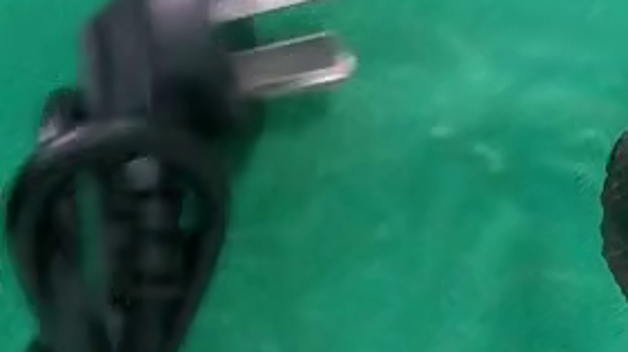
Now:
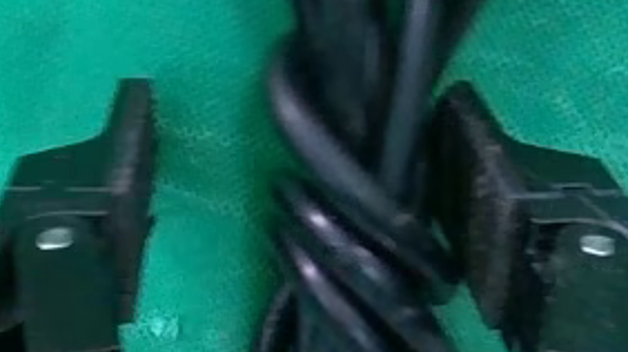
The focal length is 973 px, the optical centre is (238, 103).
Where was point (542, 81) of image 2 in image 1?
[252, 327]
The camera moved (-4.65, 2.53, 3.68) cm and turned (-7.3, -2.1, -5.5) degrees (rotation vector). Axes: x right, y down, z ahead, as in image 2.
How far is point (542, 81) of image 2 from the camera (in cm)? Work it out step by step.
Match in image 1: (252, 327)
Lens distortion: small
Corrected for the turn = (252, 327) rotated by (7.3, 2.1, 5.5) degrees = (272, 202)
Shift in x = 272 − 542 = -270 px
Pixels from centre = 272 − 238 = 34 px
Depth = (focal length × move right − pixels from centre × move ahead) ÷ shift = (973 × (-4.65) − 34 × 3.68) ÷ (-270) = (-4524.45 − 125.12) ÷ (-270) = -4649.57 ÷ (-270) = 17.2 cm
